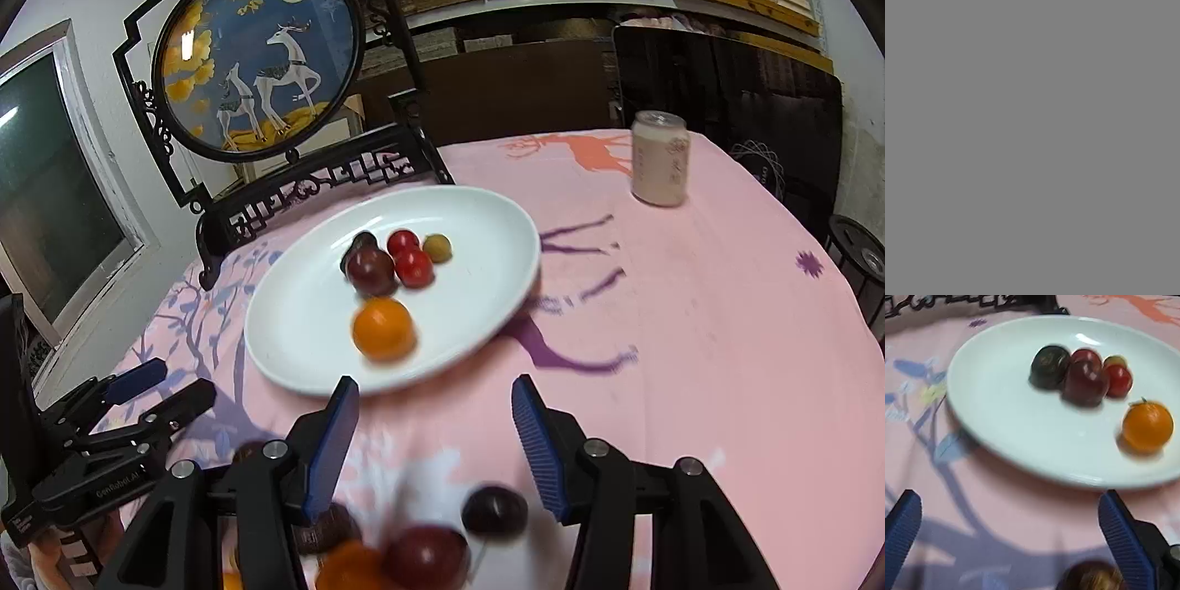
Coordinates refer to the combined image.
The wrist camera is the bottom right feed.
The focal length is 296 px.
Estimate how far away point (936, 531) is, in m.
0.175
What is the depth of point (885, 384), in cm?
29.5
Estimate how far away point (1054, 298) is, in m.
0.414
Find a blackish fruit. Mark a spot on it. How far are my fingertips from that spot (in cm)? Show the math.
Where the fingertips would meet: at (1007, 492), depth ≈ 13.1 cm
Blackish fruit: at (1049, 367), depth ≈ 26.8 cm
Forward = object depth - fingertip depth = 26.8 - 13.1 = 13.7 cm
Right of the fingertips ≈ 3.8 cm
Down from the fingertips ≈ -7.8 cm
Straight-line distance = √(forward² + right² + down²) = √(13.7² + 3.8² + (-7.8)²) = 16.2 cm
